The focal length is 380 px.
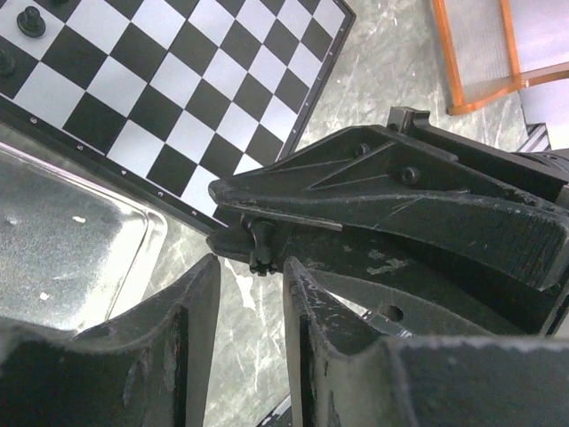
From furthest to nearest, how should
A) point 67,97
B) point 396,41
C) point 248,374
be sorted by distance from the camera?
point 396,41 → point 248,374 → point 67,97

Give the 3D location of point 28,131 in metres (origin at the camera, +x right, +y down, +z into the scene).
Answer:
(-0.167, -0.054, 0.242)

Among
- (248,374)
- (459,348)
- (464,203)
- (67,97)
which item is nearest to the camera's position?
(459,348)

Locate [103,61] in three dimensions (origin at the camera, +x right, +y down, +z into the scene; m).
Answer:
(-0.129, -0.108, 0.266)

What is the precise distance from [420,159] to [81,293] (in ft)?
0.82

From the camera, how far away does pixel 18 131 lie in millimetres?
240

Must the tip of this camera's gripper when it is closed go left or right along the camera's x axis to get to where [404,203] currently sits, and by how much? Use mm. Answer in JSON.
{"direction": "right", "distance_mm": 54}

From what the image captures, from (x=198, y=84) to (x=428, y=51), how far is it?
0.35 m

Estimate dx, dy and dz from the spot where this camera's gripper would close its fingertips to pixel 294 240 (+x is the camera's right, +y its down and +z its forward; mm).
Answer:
(17, -8, 4)

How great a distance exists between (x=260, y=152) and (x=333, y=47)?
0.471 feet

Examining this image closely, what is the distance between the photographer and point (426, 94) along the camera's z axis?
514 millimetres

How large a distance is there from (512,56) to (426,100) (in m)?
0.22

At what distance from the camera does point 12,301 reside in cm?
25.0

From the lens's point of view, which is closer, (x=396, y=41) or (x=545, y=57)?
(x=396, y=41)

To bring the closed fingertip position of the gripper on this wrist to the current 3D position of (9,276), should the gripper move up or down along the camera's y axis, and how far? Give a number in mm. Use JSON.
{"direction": "down", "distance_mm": 24}

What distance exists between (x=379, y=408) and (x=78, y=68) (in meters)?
0.29

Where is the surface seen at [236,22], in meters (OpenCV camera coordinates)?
(-0.041, -0.164, 0.327)

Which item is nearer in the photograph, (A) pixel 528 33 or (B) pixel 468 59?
(B) pixel 468 59

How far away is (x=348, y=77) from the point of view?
430 mm

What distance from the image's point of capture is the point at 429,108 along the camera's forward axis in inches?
20.44

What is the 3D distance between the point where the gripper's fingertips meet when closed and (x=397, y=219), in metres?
0.06

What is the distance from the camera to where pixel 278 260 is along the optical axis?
15.2cm

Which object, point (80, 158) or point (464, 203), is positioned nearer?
point (464, 203)

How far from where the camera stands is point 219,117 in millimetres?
321

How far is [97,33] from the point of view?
0.862 feet

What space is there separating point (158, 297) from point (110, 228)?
213mm

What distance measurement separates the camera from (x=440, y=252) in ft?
0.48
